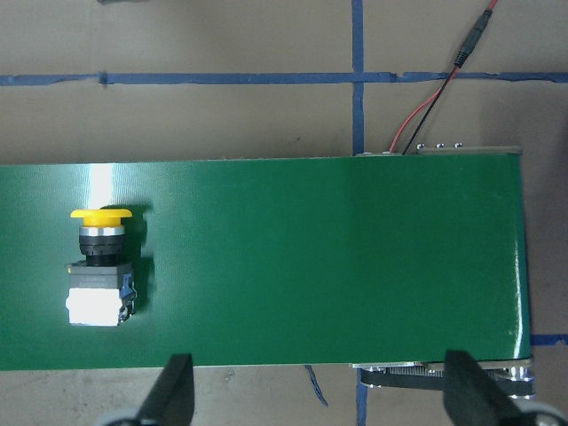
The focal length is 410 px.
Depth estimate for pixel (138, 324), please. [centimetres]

30.2 centimetres from the camera.

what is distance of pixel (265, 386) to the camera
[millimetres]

Depth: 367 millimetres.

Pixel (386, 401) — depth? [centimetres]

Looks like 36.6 centimetres.

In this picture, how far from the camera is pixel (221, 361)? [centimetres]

The depth is 29.8 centimetres.

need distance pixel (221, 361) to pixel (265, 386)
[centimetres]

Somewhere around 8.9 centimetres.

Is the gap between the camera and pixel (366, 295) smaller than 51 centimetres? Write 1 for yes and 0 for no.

1

